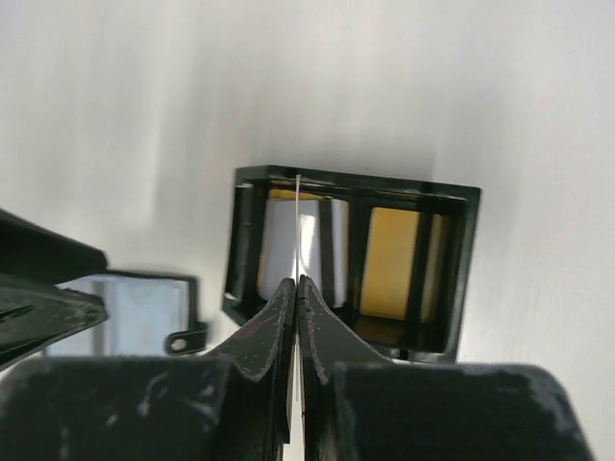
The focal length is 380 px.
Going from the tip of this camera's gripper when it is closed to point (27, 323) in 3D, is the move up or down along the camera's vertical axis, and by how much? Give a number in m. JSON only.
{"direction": "down", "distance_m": 0.025}

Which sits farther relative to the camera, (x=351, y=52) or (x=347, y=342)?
(x=351, y=52)

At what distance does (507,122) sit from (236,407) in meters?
0.341

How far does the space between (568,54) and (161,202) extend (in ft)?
1.207

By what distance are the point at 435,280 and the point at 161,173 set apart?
26.0 centimetres

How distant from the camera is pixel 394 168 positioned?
1.057 ft

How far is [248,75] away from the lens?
0.334 metres

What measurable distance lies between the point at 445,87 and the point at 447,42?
37mm

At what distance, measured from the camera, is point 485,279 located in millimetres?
316

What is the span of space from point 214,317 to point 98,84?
0.245 metres

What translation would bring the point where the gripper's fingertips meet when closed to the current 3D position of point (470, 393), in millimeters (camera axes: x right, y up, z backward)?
(18, 6, 117)

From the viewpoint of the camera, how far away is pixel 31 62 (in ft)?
1.180

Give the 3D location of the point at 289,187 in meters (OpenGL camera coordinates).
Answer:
(-0.014, 0.037, -0.302)

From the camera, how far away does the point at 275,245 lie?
31.5 centimetres

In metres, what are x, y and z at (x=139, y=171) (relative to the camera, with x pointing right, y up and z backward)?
(-0.157, 0.058, -0.351)

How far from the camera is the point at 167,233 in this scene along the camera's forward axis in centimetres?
35.0

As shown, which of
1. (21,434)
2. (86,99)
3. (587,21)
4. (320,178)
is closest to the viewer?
(21,434)

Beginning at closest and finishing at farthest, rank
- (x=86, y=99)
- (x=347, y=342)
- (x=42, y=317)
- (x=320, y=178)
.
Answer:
(x=347, y=342) → (x=42, y=317) → (x=320, y=178) → (x=86, y=99)

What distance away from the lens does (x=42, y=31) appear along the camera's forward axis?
0.356 m

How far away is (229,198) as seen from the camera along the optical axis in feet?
1.120

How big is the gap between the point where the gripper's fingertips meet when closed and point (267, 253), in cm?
17.0

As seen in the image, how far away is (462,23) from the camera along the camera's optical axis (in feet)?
1.014

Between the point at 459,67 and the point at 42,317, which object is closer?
the point at 42,317

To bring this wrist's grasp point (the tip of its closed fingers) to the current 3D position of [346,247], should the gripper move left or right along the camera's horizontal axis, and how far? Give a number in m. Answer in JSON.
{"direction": "right", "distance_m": 0.036}

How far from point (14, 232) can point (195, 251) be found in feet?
0.464

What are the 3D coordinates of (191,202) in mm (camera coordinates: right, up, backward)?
(-106, 29, -346)

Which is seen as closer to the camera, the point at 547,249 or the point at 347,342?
the point at 347,342
